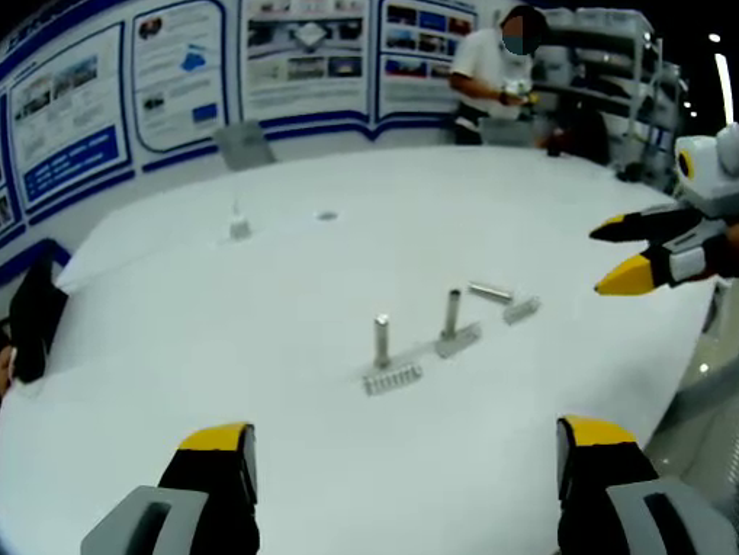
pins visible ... yes
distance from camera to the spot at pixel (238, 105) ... 1736 millimetres
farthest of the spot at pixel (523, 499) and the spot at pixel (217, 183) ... the spot at pixel (217, 183)
